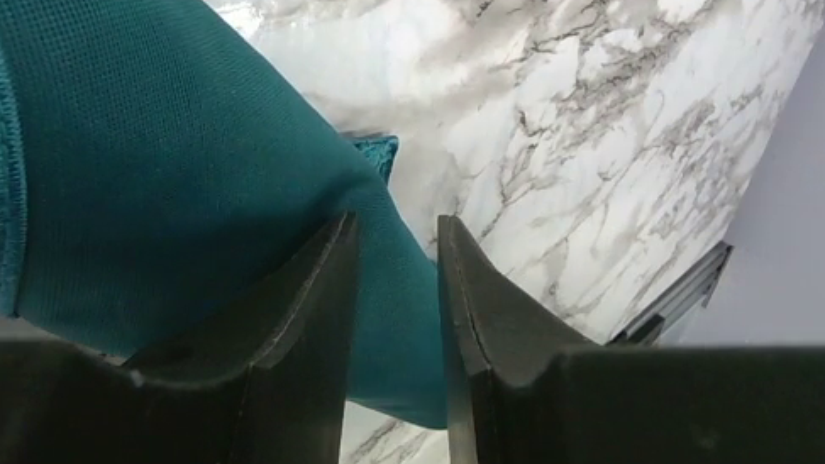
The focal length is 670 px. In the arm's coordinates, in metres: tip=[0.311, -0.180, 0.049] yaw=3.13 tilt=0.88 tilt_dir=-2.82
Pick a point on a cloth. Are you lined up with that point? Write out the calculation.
Cloth: pixel (99, 163)
Going straight down, the gripper lands at: (354, 203)
Error right in the picture ~ -0.049 m
Error up in the picture ~ 0.038 m
Picture right, in the arm's axes = (cos(yaw), sin(yaw)) = (cos(3.13), sin(3.13)) = (-1.000, 0.012)
Picture up, in the arm's axes = (-sin(yaw), cos(yaw)) = (-0.012, -1.000)
Move = error right * picture right + error up * picture up = -0.049 * (-1.000, 0.012) + 0.038 * (-0.012, -1.000) = (0.049, -0.039) m
New position = tip + move = (0.311, -0.180) + (0.049, -0.039) = (0.360, -0.219) m
Distance to move = sqrt(0.049**2 + (-0.039)**2) = 0.063 m
Lined up (within 0.02 m)? 0.063 >= 0.02, so no
